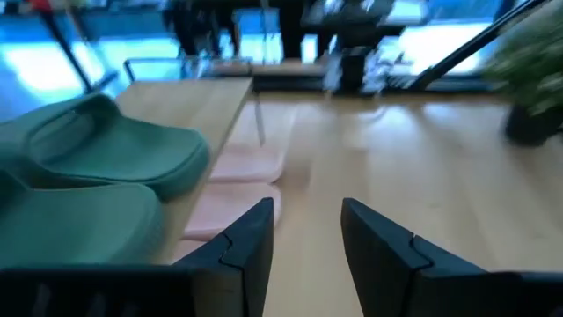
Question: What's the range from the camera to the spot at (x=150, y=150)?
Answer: 26.7 cm.

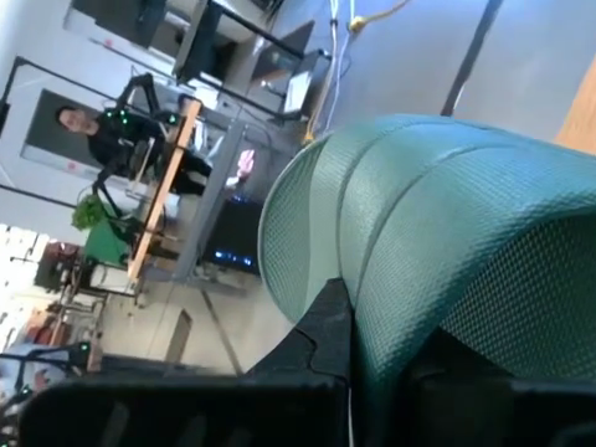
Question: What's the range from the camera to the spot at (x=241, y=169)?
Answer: 313.4 cm.

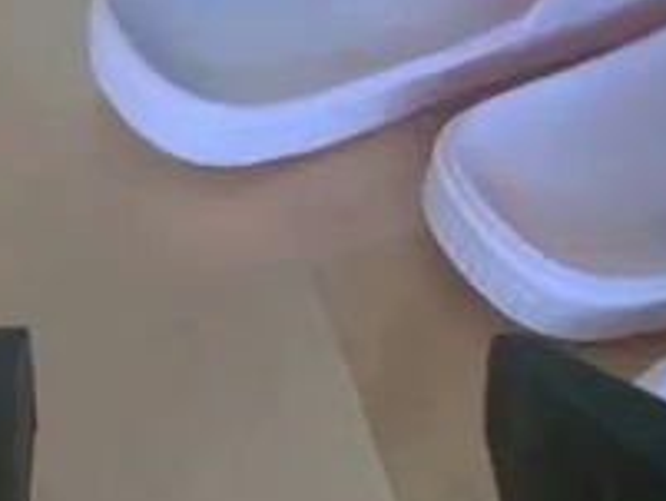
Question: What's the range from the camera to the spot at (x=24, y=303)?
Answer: 29.7 cm.

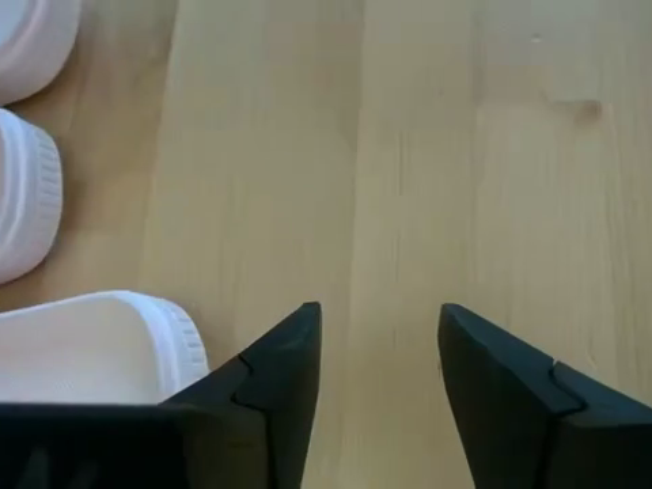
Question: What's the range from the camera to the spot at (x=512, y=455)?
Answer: 6.8 cm.

